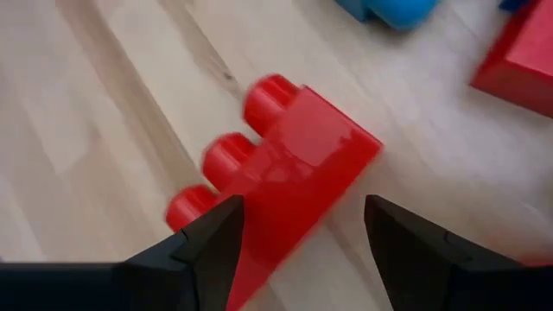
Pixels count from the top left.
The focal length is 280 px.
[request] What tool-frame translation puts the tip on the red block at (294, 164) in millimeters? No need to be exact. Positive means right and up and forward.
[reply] -4, 16, 1
